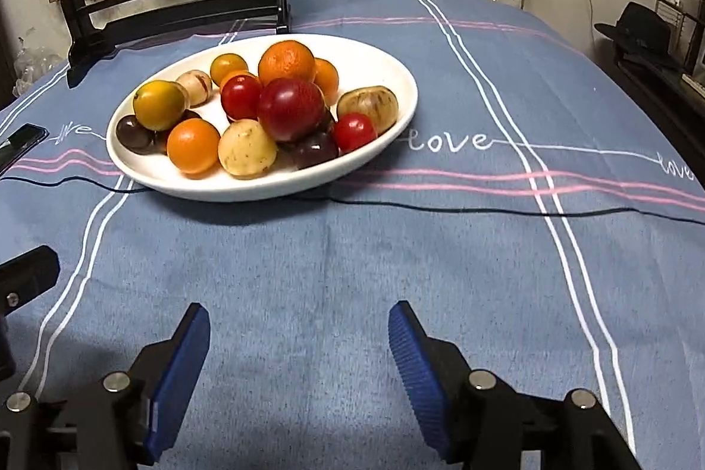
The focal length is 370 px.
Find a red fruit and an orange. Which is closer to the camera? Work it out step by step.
Red fruit: pixel (291, 108), depth ≈ 20.6 cm
Orange: pixel (288, 57), depth ≈ 24.7 cm
Depths: 20.6 < 24.7
Closer to the camera: red fruit
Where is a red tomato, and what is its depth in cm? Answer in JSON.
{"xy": [241, 92], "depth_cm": 22.9}
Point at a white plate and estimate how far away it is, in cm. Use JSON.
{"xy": [364, 65], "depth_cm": 32.3}
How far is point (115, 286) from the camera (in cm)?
20.0
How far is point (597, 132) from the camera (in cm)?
24.4
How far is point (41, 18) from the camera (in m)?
1.066
